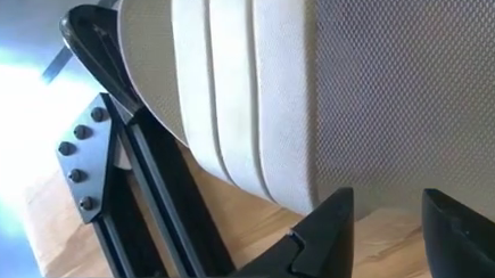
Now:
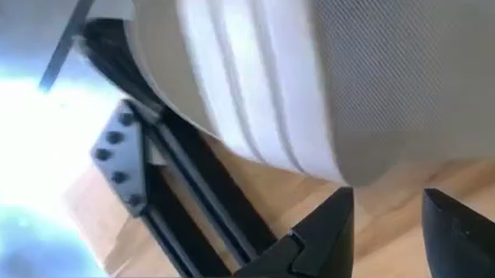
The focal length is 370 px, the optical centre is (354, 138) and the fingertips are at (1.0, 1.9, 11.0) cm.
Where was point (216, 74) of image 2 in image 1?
[198, 71]
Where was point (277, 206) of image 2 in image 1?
[243, 235]
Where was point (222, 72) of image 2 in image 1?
[204, 70]
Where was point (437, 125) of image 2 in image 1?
[431, 170]
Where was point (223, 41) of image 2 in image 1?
[208, 36]
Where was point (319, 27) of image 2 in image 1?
[314, 33]
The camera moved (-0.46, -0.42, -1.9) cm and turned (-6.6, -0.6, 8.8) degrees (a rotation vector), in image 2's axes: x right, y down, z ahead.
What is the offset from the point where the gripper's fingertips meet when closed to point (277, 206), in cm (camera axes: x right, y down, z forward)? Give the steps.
In image 1: (243, 235)
Lens distortion: small
With the camera's turn undone = (243, 235) rotated by (6.6, 0.6, -8.8) degrees = (262, 205)
Disparity in x = 262 - 277 = -15 px
Pixels from centre = 262 - 354 = -92 px
Depth = (focal length * move right - pixels from centre * move ahead) / disparity = (370 * (-0.46) - (-92) * (-1.9)) / (-15) = (-170.2 - 174.8) / (-15) = -345 / (-15) = 23.0 cm
Right of the camera = (x - centre x) * depth / focal length = (277 - 354) * 23.0 / 370 = -4.8 cm
Down from the camera = (y - centre y) * depth / focal length = (206 - 138) * 23.0 / 370 = 4.2 cm
From the fingertips = (right, down, depth) - fingertips = (-4.8, 4.2, 23.0) - (1.0, 1.9, 11.0) = (-5.8, 2.3, 12.0) cm
Between the fingers? no
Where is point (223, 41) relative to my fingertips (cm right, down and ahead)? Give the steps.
In image 1: (208, 36)
Lens distortion: small
With the camera's turn undone = (208, 36) rotated by (6.6, 0.6, -8.8) degrees = (190, 14)
Disparity in x = 190 - 223 = -33 px
Pixels from centre = 190 - 354 = -164 px
Depth = (focal length * move right - pixels from centre * move ahead) / disparity = (370 * (-0.46) - (-164) * (-1.9)) / (-33) = (-170.2 - 311.6) / (-33) = -481.8 / (-33) = 14.6 cm
Right of the camera = (x - centre x) * depth / focal length = (223 - 354) * 14.6 / 370 = -5.2 cm
Down from the camera = (y - centre y) * depth / focal length = (41 - 138) * 14.6 / 370 = -3.8 cm
From the fingertips = (right, down, depth) - fingertips = (-5.2, -3.8, 14.6) - (1.0, 1.9, 11.0) = (-6.2, -5.7, 3.6) cm
Between the fingers? no
